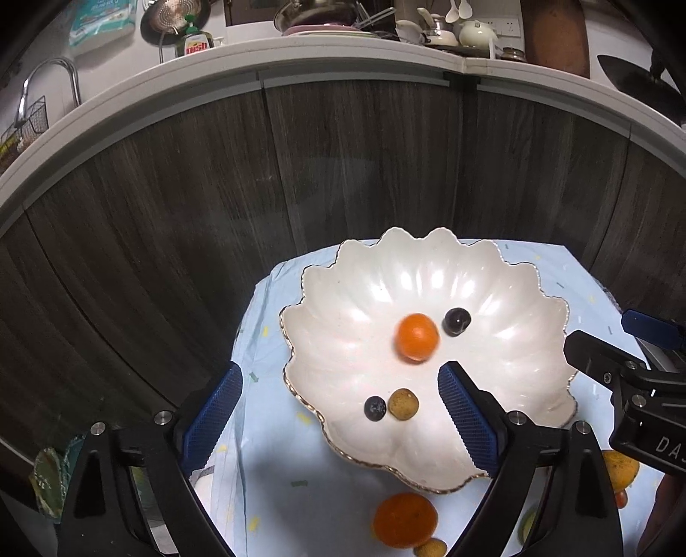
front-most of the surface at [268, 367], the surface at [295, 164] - The surface at [268, 367].
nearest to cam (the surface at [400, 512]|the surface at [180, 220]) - The surface at [400, 512].
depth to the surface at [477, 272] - 29 centimetres.
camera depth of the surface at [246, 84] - 25 centimetres.
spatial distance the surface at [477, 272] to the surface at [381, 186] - 27 centimetres.
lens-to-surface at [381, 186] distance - 47 centimetres.
